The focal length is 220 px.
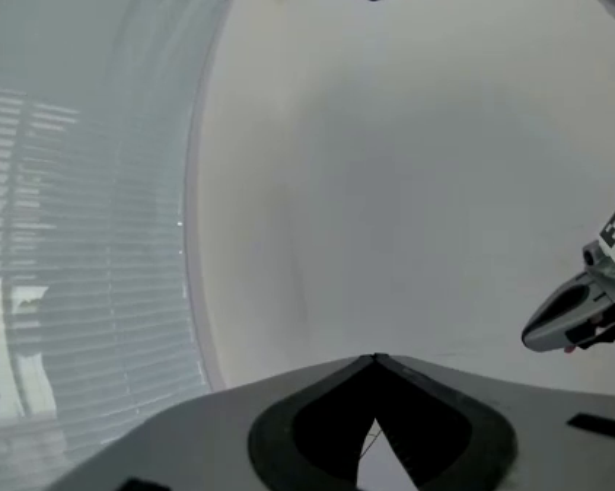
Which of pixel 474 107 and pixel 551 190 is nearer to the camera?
pixel 551 190

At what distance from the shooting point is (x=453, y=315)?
35.9 centimetres

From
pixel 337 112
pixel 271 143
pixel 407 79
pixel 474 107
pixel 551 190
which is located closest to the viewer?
pixel 551 190

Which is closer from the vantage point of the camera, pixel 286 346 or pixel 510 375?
pixel 510 375

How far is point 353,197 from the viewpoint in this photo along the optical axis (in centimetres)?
52.0

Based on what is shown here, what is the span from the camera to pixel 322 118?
59.0cm

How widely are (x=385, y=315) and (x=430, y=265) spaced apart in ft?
0.516

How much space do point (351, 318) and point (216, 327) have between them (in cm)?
31.0

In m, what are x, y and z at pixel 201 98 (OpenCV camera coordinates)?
(-0.312, -0.401, 0.552)

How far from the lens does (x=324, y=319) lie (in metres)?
0.584

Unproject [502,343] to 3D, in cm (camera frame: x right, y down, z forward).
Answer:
(35.7, 19.1, 28.8)

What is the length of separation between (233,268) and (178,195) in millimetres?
201

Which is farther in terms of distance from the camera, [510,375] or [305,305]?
[305,305]

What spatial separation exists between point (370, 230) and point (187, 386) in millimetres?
507

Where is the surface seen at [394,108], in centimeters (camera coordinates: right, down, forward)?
(18.9, -33.1, 44.5)

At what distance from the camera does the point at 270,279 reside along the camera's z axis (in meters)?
0.573

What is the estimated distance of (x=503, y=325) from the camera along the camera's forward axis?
0.289 m

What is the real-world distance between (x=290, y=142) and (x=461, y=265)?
0.601 metres

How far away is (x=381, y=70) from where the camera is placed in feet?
1.527

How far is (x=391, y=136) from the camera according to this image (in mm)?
450

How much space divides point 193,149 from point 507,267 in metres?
0.731

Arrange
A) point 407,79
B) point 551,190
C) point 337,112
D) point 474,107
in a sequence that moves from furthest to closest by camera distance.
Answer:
point 337,112, point 407,79, point 474,107, point 551,190

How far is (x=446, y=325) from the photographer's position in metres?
0.368
